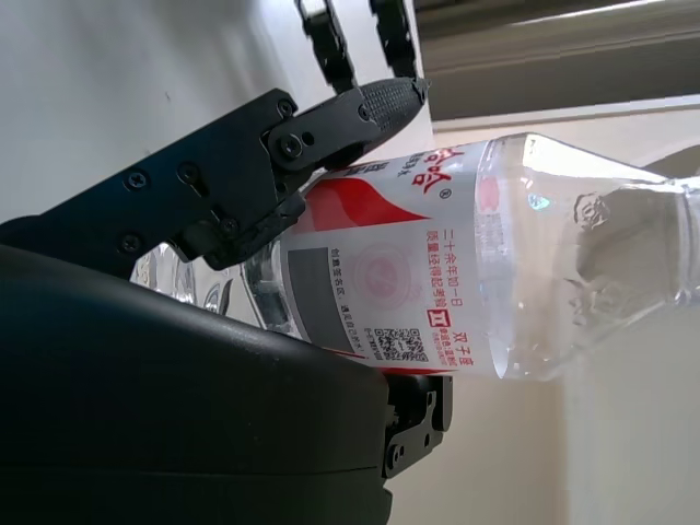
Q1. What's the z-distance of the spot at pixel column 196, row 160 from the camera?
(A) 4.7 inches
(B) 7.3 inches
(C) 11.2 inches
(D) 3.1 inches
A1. D

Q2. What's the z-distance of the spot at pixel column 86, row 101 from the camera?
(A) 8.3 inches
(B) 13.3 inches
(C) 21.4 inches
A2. A

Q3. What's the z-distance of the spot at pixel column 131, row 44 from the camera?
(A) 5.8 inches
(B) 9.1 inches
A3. B

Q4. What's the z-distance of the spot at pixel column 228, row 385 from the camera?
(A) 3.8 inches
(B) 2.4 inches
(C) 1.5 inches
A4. B

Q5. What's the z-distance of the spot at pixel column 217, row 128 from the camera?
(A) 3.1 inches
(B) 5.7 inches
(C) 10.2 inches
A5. A

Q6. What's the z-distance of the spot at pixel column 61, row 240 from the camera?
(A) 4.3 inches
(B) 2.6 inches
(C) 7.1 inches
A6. B

